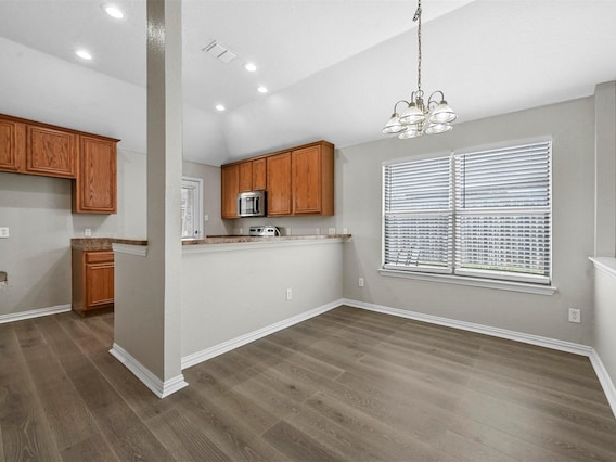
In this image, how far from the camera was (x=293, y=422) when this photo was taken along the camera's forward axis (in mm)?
1794

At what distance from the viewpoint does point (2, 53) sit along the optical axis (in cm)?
306

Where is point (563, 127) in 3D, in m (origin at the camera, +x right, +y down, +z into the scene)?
(2.54, -1.03, 2.76)

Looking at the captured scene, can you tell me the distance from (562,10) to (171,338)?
3.85 metres

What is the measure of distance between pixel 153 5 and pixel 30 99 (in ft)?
8.39

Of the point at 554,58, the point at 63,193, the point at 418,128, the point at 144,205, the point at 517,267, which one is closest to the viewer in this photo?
the point at 418,128

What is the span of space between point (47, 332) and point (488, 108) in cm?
556

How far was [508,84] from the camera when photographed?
2777 millimetres

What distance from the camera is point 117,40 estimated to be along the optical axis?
2880mm

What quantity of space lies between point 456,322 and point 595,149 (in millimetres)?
2212

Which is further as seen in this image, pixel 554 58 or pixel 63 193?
pixel 63 193

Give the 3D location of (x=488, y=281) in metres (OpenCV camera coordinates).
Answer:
(2.04, 0.57, 3.16)

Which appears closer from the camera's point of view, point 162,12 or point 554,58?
point 162,12

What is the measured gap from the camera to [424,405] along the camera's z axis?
195 centimetres

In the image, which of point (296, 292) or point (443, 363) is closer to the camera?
point (443, 363)

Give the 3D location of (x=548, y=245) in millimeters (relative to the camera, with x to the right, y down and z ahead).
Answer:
(2479, 152, 2870)

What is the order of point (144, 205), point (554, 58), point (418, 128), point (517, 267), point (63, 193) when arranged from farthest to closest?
point (144, 205) → point (63, 193) → point (517, 267) → point (554, 58) → point (418, 128)

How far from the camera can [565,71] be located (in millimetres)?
2500

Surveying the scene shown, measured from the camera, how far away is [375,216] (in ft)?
13.5

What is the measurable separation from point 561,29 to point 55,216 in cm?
607

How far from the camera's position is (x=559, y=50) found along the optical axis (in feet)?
7.81

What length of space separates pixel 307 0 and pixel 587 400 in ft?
11.9

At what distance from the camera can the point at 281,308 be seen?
3.39 m
